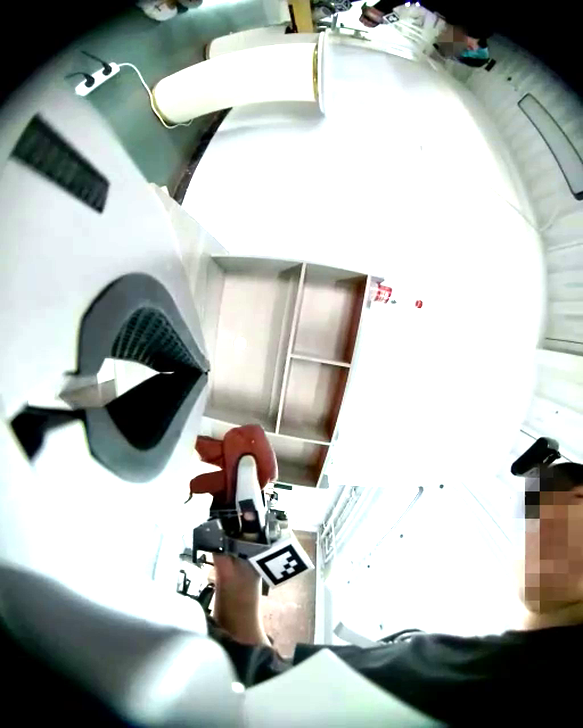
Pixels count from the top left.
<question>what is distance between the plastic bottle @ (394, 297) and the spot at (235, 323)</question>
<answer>63.0cm</answer>
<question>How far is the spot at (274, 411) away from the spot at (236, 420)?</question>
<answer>17.7cm</answer>
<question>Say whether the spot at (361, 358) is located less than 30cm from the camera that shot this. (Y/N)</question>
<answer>N</answer>
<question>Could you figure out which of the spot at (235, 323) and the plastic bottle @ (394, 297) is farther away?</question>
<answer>The spot at (235, 323)</answer>
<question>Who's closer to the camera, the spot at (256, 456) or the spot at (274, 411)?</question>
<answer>The spot at (256, 456)</answer>
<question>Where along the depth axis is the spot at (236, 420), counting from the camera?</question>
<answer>67.5cm</answer>
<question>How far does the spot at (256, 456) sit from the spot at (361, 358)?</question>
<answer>59.3cm</answer>
